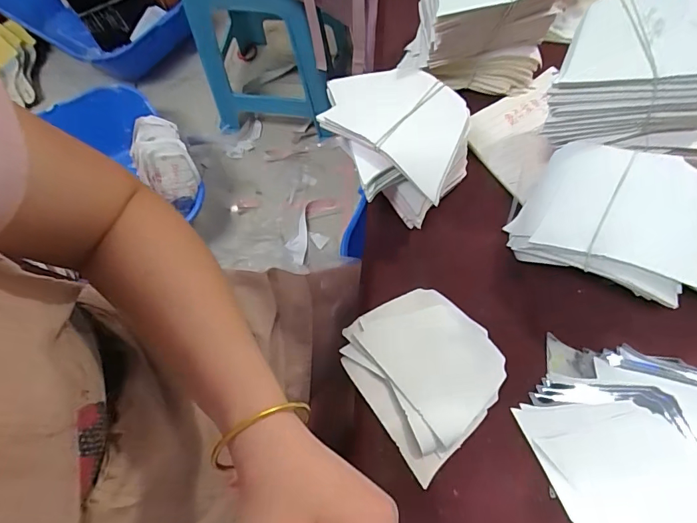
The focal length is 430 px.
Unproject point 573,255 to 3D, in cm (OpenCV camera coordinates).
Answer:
(18.4, -0.5, 33.6)

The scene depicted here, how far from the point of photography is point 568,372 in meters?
0.349

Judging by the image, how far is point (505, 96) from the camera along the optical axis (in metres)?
0.465

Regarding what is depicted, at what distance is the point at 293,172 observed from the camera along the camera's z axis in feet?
4.075

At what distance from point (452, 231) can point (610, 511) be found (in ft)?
0.839

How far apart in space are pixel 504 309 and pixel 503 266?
4.1 cm

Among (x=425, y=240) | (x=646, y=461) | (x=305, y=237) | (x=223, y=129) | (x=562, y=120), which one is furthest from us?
(x=223, y=129)

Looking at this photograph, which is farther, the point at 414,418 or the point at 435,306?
the point at 435,306

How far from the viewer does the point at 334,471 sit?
0.218 meters

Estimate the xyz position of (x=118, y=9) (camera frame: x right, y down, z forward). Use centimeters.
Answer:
(-67.4, -74.8, 136.8)

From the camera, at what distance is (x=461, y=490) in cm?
32.9

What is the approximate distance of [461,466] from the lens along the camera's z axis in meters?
0.334

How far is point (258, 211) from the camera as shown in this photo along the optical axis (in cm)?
119.9

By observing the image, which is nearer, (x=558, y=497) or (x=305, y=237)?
(x=558, y=497)

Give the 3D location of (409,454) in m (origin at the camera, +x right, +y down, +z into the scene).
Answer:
(0.050, 0.154, 0.342)

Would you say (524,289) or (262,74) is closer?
(524,289)

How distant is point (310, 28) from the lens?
3.056 ft

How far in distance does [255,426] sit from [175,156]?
89.6 centimetres

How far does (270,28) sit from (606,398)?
1.409m

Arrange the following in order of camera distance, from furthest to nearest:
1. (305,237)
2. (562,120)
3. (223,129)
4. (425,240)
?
(223,129)
(305,237)
(425,240)
(562,120)

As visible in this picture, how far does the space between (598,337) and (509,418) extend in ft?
0.354

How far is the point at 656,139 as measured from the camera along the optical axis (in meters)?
0.357

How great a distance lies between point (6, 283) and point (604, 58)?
0.419 metres
